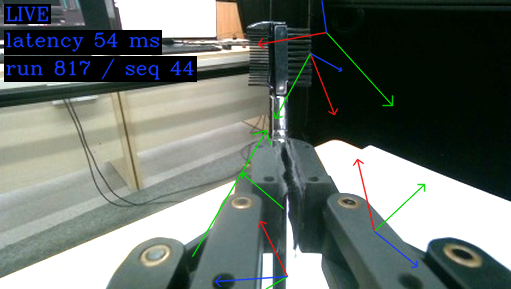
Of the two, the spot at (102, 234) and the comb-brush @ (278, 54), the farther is the spot at (102, 234).
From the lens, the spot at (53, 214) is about 4 feet away.
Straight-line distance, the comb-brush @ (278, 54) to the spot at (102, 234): 5 feet.
